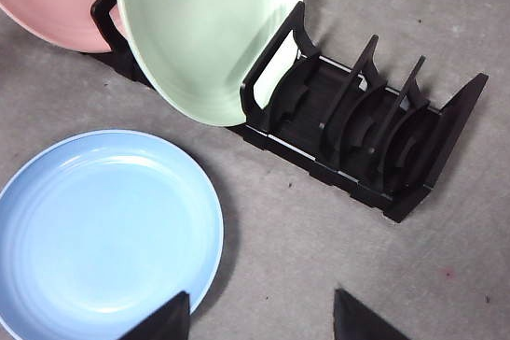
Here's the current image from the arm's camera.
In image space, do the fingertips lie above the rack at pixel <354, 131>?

No.

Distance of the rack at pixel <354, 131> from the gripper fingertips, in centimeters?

30 centimeters.

